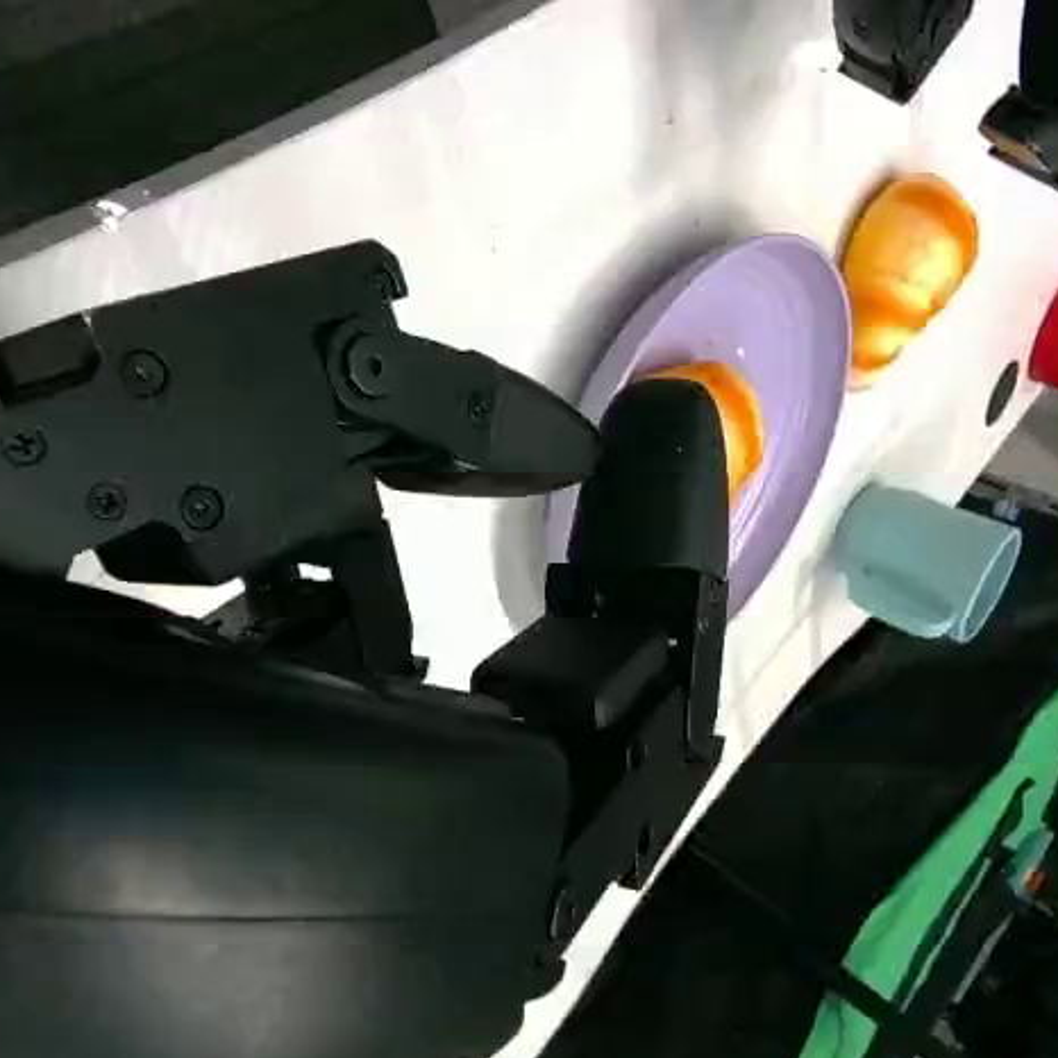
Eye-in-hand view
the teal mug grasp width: 11.3 cm
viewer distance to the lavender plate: 40.2 cm
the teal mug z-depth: 54.0 cm
